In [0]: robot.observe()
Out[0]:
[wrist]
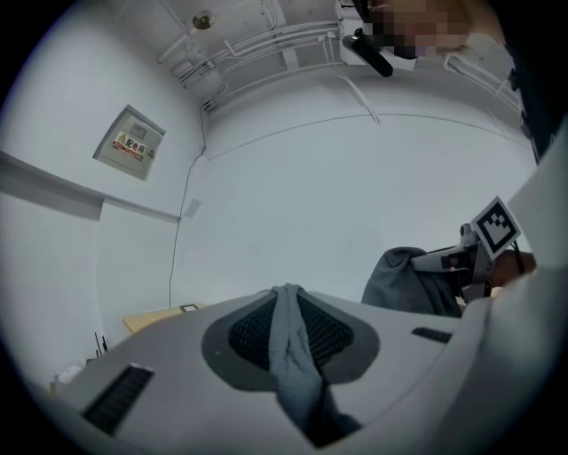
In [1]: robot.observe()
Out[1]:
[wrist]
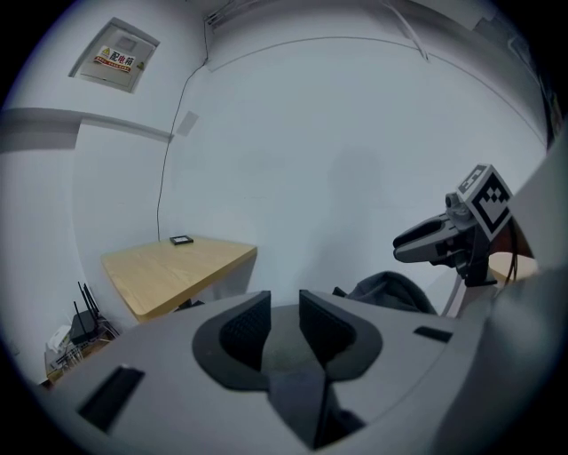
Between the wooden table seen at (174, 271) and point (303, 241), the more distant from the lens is point (303, 241).
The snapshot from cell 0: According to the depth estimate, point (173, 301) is 85 centimeters from the camera.
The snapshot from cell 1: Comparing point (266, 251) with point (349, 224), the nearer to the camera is point (349, 224).
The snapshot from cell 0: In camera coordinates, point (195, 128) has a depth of 111 centimeters.
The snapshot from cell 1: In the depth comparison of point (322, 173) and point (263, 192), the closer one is point (322, 173).
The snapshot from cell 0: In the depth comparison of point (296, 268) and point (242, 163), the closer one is point (296, 268).
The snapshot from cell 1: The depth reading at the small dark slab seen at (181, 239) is 70 centimeters.
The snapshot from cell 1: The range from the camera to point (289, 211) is 66 centimeters.
